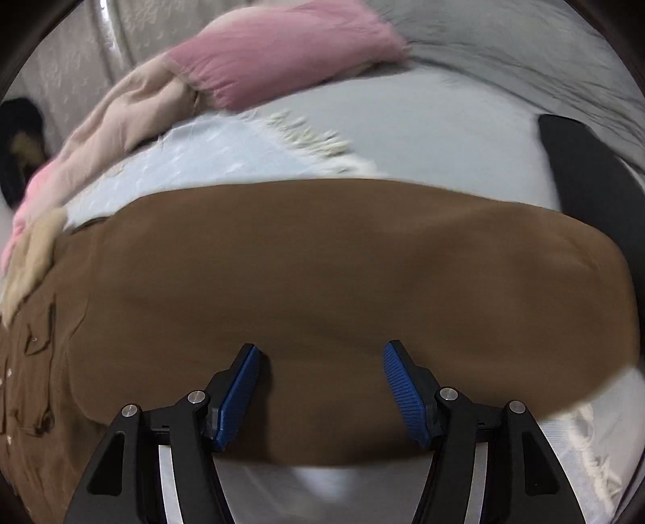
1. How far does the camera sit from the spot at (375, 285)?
~14.0 cm.
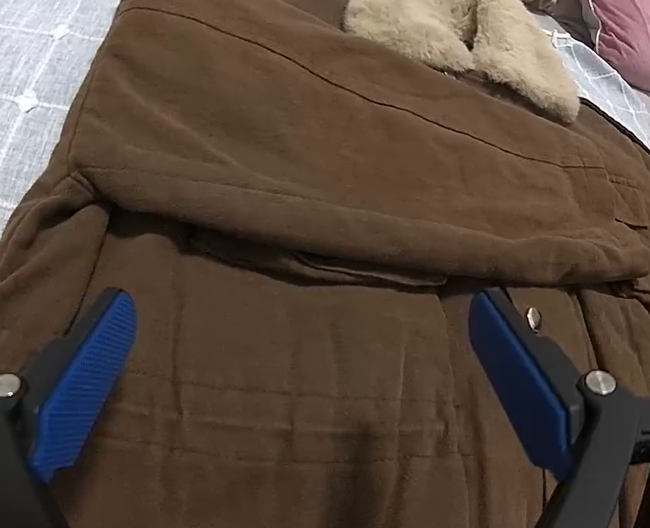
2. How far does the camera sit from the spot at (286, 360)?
~16.4 cm.
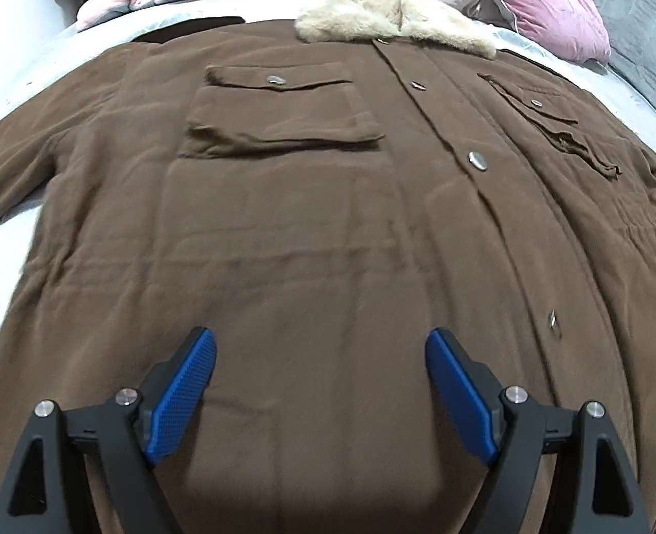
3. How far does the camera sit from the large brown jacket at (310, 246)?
~12.2 cm.
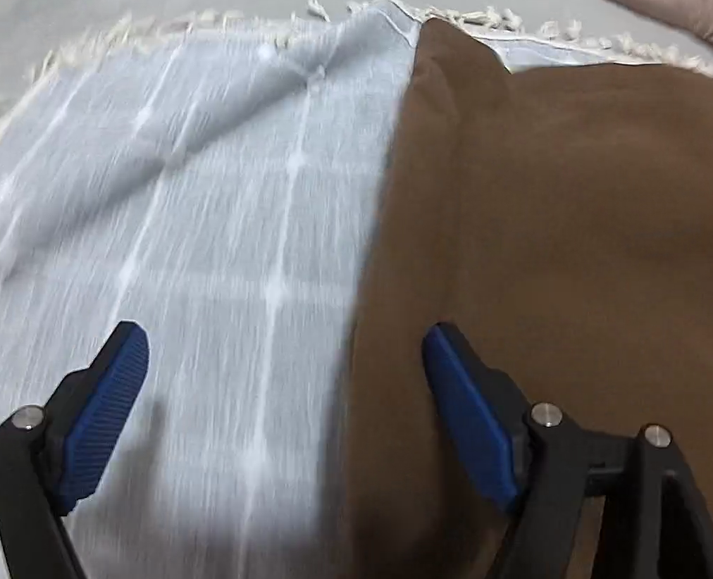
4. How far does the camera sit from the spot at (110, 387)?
~8.7 cm.
